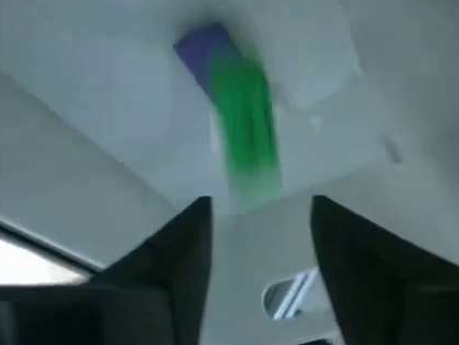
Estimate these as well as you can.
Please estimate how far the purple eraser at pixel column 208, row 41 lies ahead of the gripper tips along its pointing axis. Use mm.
49 millimeters along the approach axis.
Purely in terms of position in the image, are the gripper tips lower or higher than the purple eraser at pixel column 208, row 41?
In the image, the gripper tips appear lower than the purple eraser at pixel column 208, row 41.
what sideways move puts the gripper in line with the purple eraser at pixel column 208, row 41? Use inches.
Something like 0.8 inches left.
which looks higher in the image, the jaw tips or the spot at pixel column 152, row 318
In the image, the jaw tips appear higher than the spot at pixel column 152, row 318.
